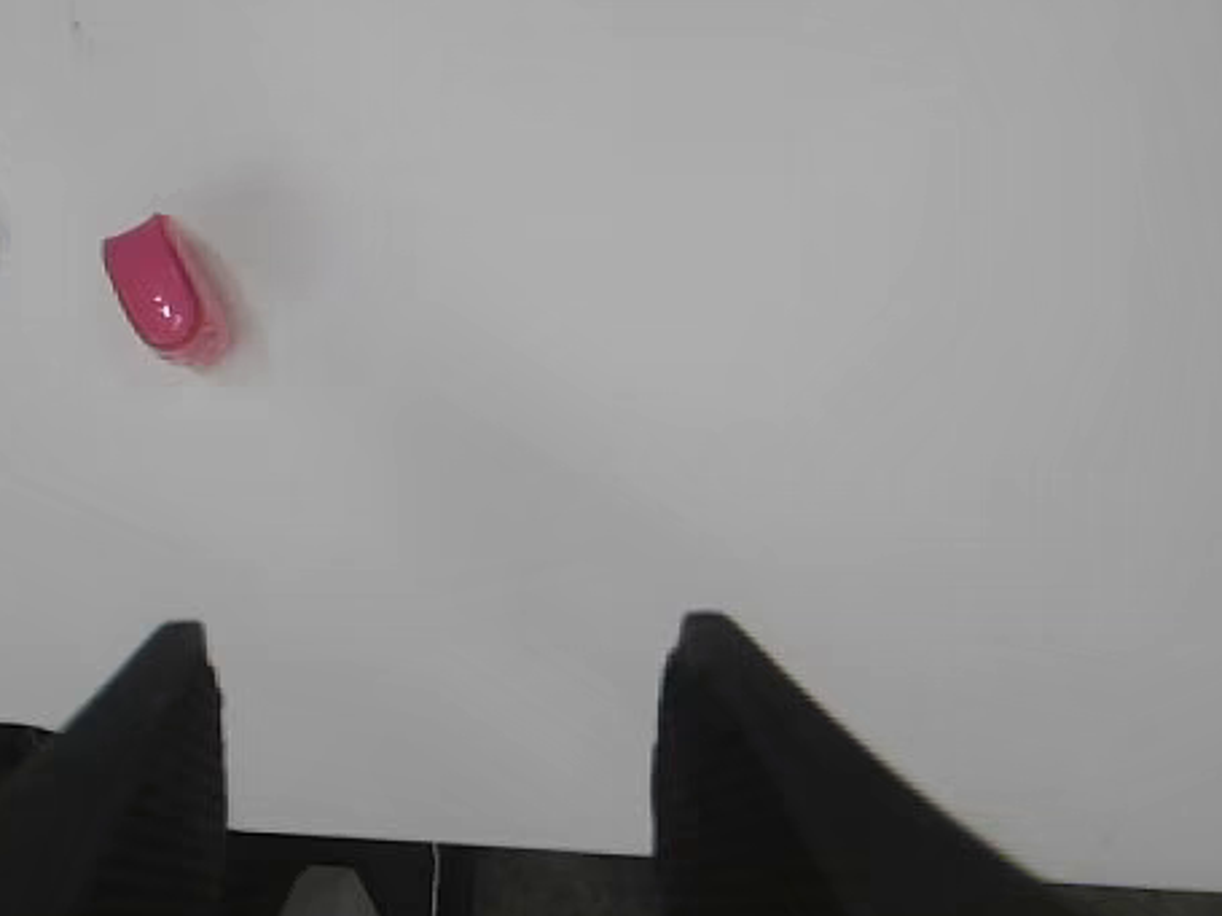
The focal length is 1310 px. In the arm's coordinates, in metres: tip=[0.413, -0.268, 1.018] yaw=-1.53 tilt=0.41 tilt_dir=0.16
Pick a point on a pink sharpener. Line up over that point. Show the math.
Pink sharpener: pixel (167, 296)
Spot straight below the gripper: (463, 455)
Offset right in the picture ≈ -0.072 m
Offset up in the picture ≈ 0.043 m
Picture right, in the arm's axes = (cos(yaw), sin(yaw)) = (cos(-1.53), sin(-1.53)) = (0.041, -0.999)
Picture up, in the arm's axes = (-sin(yaw), cos(yaw)) = (0.999, 0.041)
Move = offset right * picture right + offset up * picture up = -0.072 * (0.041, -0.999) + 0.043 * (0.999, 0.041) = (0.040, 0.074) m
Goal = tip + move = (0.413, -0.268) + (0.040, 0.074) = (0.453, -0.194) m
Length of the move = sqrt(0.040^2 + 0.074^2) = 0.084 m
Already lined up (within 0.02 m)? 0.084 >= 0.02, so no
